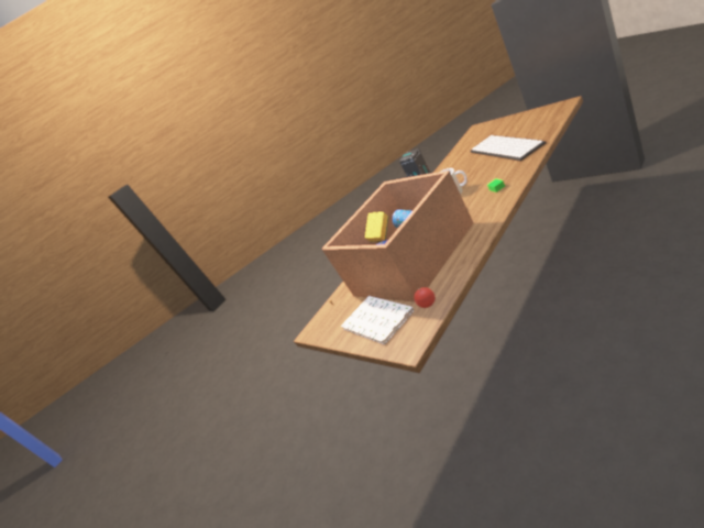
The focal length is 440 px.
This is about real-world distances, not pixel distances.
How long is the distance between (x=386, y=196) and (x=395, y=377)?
34.24 inches

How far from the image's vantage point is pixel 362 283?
4.878 ft

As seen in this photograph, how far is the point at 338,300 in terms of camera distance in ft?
5.313

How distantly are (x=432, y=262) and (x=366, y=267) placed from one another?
8.34 inches

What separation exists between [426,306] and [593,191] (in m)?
1.629

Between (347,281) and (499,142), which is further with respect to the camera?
(499,142)

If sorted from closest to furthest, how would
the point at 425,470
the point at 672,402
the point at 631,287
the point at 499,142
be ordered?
the point at 672,402 → the point at 425,470 → the point at 631,287 → the point at 499,142

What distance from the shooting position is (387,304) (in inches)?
55.69

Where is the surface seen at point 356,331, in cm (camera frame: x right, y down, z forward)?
(1.5, 21.1, 138.2)

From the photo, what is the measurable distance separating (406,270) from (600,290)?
3.319 ft

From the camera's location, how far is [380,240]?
1.454m

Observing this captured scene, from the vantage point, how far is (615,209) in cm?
219.0

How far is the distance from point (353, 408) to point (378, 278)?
882mm

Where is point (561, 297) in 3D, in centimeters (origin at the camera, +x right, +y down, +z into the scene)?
(90.9, 14.5, 191.8)

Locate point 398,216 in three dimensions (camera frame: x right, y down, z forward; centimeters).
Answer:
(16.5, -16.9, 156.2)

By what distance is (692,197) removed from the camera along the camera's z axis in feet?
6.526

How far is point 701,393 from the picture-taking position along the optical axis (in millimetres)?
1337

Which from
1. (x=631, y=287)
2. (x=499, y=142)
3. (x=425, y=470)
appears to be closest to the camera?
(x=425, y=470)

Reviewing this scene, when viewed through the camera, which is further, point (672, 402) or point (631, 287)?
point (631, 287)

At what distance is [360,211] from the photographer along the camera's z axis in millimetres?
1591

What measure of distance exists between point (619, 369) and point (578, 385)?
0.148m

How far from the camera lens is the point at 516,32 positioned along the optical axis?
2226mm

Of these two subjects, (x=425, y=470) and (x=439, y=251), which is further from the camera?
(x=425, y=470)
